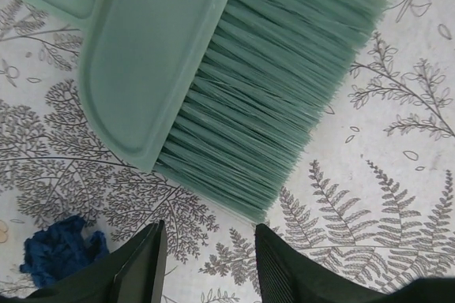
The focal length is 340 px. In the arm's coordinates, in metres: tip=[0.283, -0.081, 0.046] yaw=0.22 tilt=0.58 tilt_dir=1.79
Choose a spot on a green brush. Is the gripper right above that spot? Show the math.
Green brush: pixel (215, 66)
Where the gripper would land: (209, 203)
Error right in the picture ≈ 0.003 m
Error up in the picture ≈ 0.068 m
Picture right, in the arm's axes = (cos(yaw), sin(yaw)) = (cos(0.22), sin(0.22)) = (0.976, 0.218)
Picture up, in the arm's axes = (-sin(yaw), cos(yaw)) = (-0.218, 0.976)
Move = error right × picture right + error up × picture up = 0.003 × (0.976, 0.218) + 0.068 × (-0.218, 0.976) = (-0.012, 0.067) m
New position = tip + move = (0.283, -0.081) + (-0.012, 0.067) = (0.271, -0.014) m
Distance to move = √((-0.012)² + 0.067²) = 0.068 m
Lined up (within 0.02 m)? 0.068 ≥ 0.02, so no
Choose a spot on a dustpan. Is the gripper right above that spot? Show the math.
Dustpan: pixel (148, 28)
Where the gripper would land: (209, 203)
Error right in the picture ≈ -0.028 m
Error up in the picture ≈ 0.085 m
Picture right, in the arm's axes = (cos(yaw), sin(yaw)) = (cos(0.22), sin(0.22)) = (0.976, 0.218)
Picture up, in the arm's axes = (-sin(yaw), cos(yaw)) = (-0.218, 0.976)
Move = error right × picture right + error up × picture up = -0.028 × (0.976, 0.218) + 0.085 × (-0.218, 0.976) = (-0.046, 0.077) m
New position = tip + move = (0.283, -0.081) + (-0.046, 0.077) = (0.237, -0.004) m
Distance to move = √((-0.046)² + 0.077²) = 0.090 m
Lined up (within 0.02 m)? 0.090 ≥ 0.02, so no
